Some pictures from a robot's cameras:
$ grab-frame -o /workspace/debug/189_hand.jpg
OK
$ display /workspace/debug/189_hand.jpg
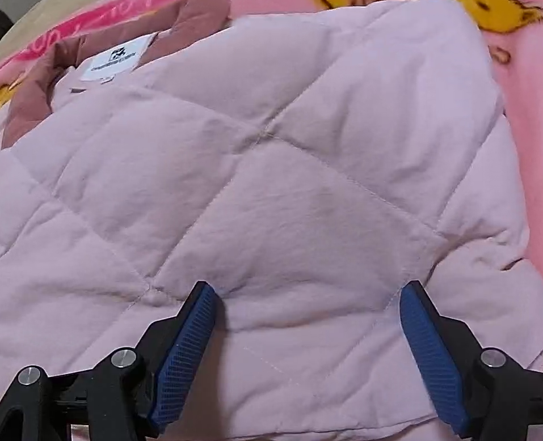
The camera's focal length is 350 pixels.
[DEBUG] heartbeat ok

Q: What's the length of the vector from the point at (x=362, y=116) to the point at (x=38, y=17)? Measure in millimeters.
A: approx. 1145 millimetres
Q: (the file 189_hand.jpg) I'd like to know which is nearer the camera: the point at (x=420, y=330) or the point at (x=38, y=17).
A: the point at (x=420, y=330)
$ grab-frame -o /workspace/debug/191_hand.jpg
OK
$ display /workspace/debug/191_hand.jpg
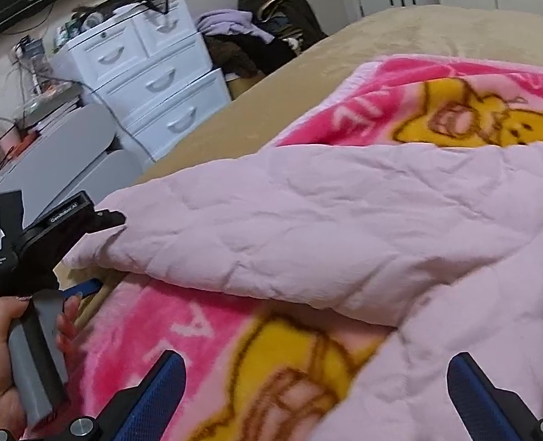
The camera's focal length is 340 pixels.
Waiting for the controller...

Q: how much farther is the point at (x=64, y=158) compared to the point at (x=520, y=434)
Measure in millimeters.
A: approx. 911 millimetres
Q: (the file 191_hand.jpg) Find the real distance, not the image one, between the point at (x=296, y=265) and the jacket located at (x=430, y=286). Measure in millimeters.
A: approx. 89 millimetres
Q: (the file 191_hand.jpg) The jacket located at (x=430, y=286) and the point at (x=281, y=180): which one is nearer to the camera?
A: the jacket located at (x=430, y=286)
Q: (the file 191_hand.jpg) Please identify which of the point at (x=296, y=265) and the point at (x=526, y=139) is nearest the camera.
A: the point at (x=296, y=265)
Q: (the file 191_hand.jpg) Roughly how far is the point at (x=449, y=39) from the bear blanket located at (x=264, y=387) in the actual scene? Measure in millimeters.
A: approx. 878 millimetres
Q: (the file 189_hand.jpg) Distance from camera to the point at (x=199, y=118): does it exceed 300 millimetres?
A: no
